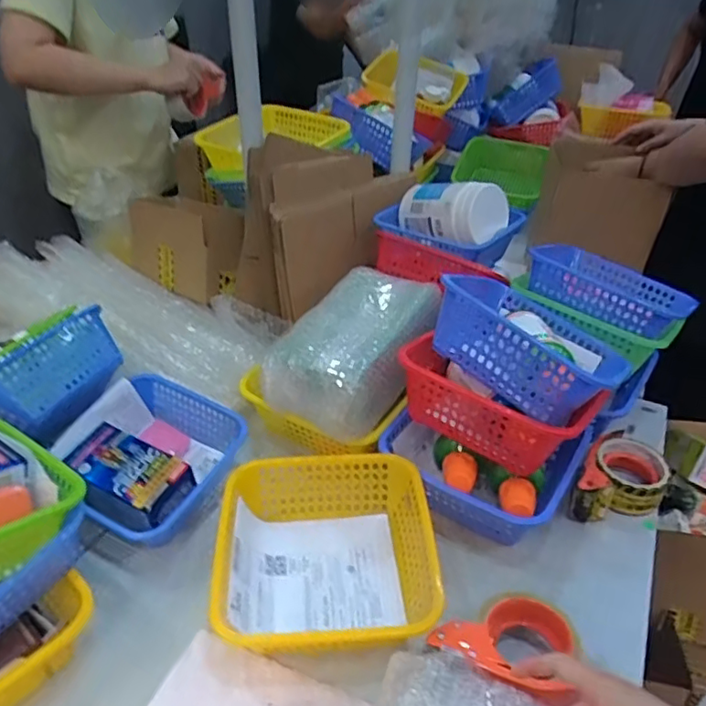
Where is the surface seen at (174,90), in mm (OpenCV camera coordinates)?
(-399, -586, 1326)

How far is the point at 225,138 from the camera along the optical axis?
1.069 meters

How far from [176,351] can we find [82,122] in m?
0.830

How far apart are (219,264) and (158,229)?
149 millimetres

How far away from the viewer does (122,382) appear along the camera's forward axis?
0.803m

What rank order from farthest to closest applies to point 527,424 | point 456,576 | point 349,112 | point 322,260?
point 349,112
point 322,260
point 456,576
point 527,424

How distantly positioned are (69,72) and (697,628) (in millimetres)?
1605

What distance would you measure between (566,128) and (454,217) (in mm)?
899

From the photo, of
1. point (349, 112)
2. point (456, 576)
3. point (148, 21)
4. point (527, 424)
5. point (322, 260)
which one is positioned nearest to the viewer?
point (527, 424)

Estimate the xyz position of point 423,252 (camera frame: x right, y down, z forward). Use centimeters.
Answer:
(10.7, -15.1, 89.4)

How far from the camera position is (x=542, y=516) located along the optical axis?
2.150 ft

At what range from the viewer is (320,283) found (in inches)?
43.62

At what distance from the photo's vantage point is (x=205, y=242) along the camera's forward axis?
100.2 cm

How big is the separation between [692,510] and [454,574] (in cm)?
58.5

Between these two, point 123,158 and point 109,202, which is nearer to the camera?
point 109,202

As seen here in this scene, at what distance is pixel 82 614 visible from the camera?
1.857 feet

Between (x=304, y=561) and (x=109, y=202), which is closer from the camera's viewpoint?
(x=304, y=561)

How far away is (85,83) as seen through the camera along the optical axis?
4.202ft

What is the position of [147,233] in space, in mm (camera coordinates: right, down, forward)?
(-388, -225, 1123)

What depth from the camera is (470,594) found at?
67.9 centimetres

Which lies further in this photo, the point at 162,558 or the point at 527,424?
the point at 162,558

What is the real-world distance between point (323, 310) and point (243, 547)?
1.057ft

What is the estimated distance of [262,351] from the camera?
0.882m
